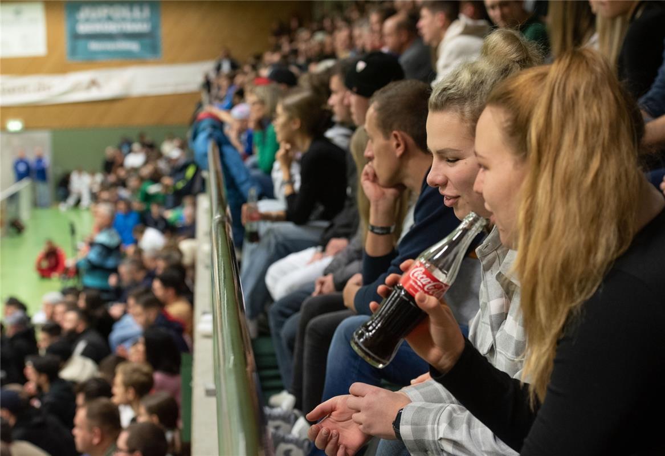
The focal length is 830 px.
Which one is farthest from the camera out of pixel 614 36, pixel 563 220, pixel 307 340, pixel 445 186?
pixel 614 36

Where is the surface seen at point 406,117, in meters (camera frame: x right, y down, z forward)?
(0.19, -0.28, 2.12)

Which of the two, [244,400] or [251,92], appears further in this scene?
[251,92]

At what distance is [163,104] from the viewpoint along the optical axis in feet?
58.0

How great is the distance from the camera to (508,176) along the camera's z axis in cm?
112

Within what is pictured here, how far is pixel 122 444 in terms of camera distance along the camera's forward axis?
10.0 ft

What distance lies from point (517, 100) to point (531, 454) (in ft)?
1.52

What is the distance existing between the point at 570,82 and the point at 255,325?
2722 mm

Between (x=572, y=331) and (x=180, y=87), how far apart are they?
17.1 m

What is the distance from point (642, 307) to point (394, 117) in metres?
1.23

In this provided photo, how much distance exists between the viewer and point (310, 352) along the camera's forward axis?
236cm

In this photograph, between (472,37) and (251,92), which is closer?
(472,37)

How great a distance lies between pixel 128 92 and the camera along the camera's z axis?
57.4 ft

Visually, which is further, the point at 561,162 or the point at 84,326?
the point at 84,326

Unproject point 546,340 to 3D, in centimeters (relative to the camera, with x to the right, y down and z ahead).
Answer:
(27, 14, 104)

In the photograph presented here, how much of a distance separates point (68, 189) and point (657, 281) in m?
18.4

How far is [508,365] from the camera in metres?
1.34

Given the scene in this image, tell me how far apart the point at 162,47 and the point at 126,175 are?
306cm

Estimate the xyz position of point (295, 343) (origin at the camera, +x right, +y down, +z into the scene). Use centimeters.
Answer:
(-12, 37, 265)

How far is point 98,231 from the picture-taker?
10.1 metres

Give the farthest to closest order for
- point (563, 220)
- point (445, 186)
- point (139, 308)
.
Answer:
point (139, 308) > point (445, 186) > point (563, 220)

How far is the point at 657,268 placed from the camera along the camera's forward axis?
38.4 inches

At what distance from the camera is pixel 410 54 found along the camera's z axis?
4.63 m
